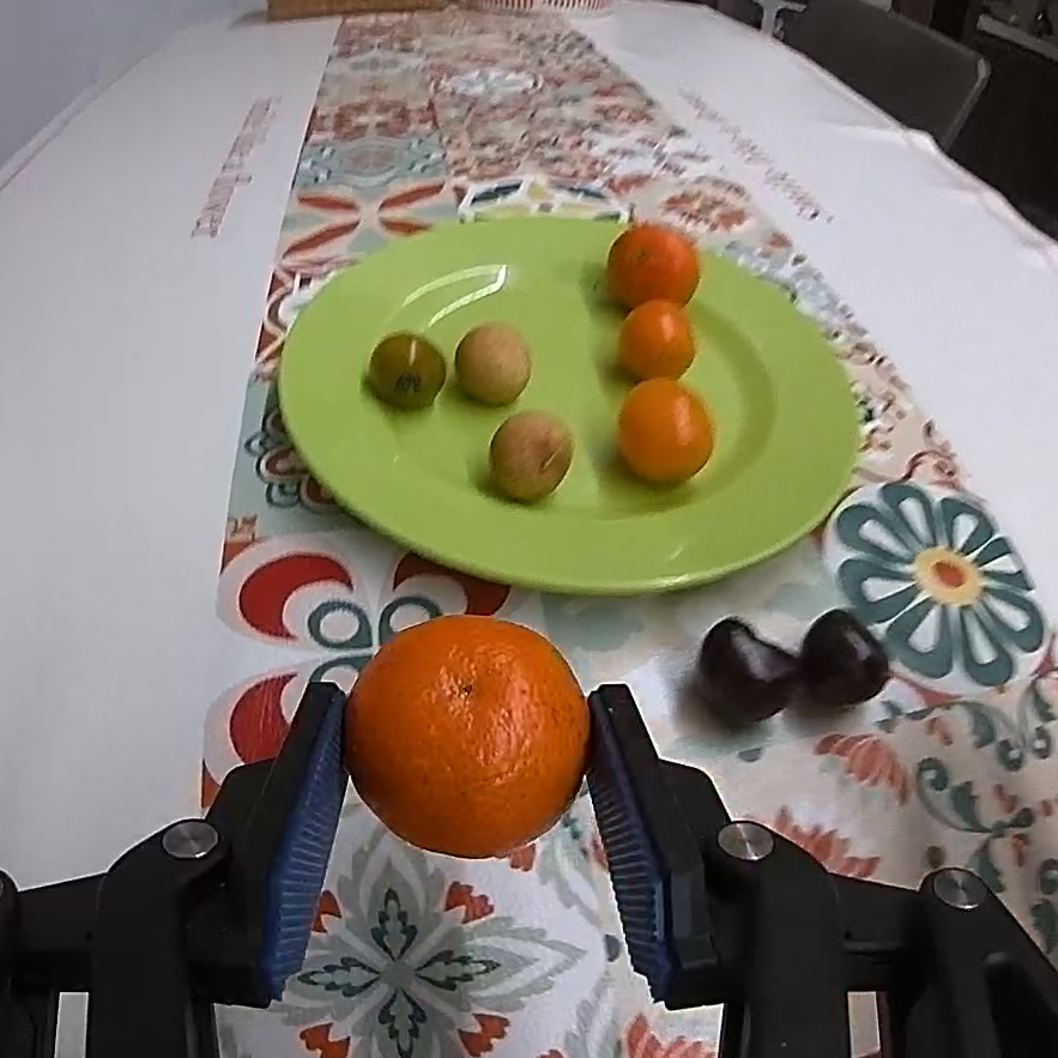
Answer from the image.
Is the width of the orange at (471, 709) above 73 millimeters?
A: No
B: Yes
Answer: A
Quick one: depth of the orange at (471, 709)?
A: 102 millimeters
B: 51 millimeters
Answer: A
Compute the depth of the green plate at (411, 472) in camera coordinates.
A: 129 millimeters
B: 236 millimeters
Answer: B
